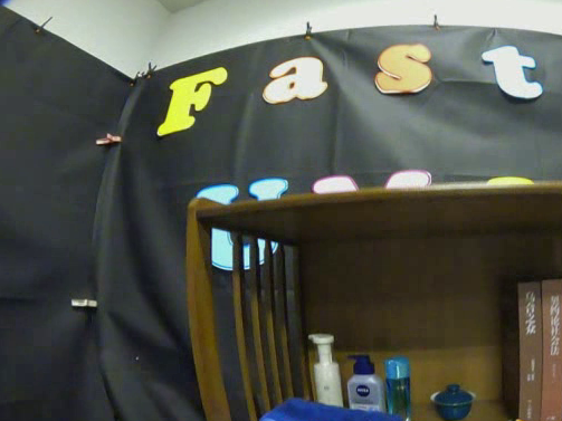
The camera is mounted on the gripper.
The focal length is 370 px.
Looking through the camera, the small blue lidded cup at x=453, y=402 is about 442 mm away.
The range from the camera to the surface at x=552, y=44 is 1062 mm.
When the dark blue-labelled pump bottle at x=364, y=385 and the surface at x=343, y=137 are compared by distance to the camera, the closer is the dark blue-labelled pump bottle at x=364, y=385.
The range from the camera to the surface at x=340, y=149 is 1151 mm.
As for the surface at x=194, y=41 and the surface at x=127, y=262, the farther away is the surface at x=194, y=41.
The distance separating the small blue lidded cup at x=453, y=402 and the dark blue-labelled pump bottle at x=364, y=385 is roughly 149 mm.
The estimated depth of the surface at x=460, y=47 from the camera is 1164 mm.
